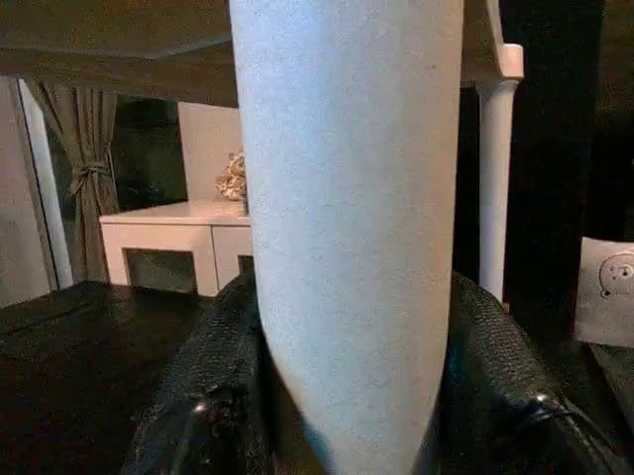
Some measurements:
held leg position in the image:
<347, 228>
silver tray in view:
no
